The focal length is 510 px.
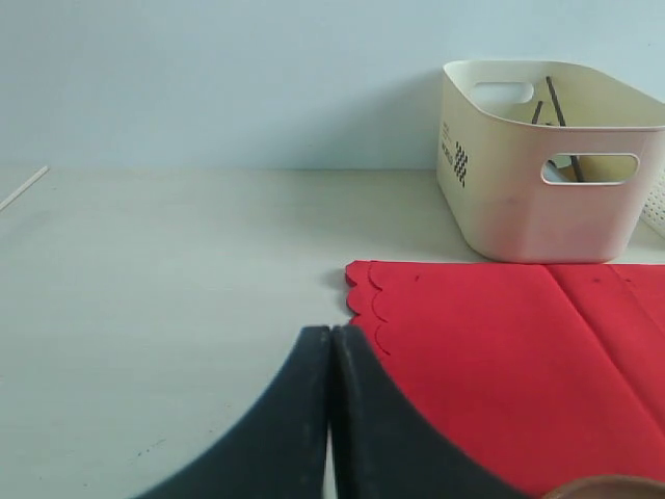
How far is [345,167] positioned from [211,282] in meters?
0.27

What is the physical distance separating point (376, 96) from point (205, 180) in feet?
0.77

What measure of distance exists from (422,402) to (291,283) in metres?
0.16

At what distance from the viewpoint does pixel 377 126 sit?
0.63m

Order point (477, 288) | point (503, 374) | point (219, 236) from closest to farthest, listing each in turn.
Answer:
1. point (503, 374)
2. point (477, 288)
3. point (219, 236)

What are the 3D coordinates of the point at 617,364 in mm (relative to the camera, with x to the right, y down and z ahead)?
(201, 97, 362)

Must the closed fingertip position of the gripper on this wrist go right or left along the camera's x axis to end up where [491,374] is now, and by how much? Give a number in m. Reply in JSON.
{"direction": "right", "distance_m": 0.110}

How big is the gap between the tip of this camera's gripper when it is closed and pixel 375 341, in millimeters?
271

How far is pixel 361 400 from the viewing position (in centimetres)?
8.3

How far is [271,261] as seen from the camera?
1.589 ft

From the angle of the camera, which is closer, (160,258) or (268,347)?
(268,347)

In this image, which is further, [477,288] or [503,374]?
[477,288]

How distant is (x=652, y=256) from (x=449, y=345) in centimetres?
24.9

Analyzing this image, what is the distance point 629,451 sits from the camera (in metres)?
0.30

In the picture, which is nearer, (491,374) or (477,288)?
(491,374)

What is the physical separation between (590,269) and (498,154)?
140 millimetres

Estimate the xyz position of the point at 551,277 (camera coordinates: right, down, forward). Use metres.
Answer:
(0.193, 0.044, 0.451)

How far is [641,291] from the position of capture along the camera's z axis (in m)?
0.43

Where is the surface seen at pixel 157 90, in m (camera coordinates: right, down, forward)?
(-0.204, -0.159, 0.605)

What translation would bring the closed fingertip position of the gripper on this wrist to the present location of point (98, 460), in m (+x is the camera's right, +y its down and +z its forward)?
(-0.140, 0.107, 0.188)

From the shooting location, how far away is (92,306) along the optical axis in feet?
1.42

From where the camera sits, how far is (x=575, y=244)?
46.0 centimetres

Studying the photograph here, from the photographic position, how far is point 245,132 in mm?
634

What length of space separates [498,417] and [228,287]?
242 millimetres

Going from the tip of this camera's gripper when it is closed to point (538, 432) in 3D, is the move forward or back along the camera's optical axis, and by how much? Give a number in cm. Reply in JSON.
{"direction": "forward", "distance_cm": 19.5}

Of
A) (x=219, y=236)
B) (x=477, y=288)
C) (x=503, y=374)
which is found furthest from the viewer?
(x=219, y=236)

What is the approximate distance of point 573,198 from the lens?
0.43 metres
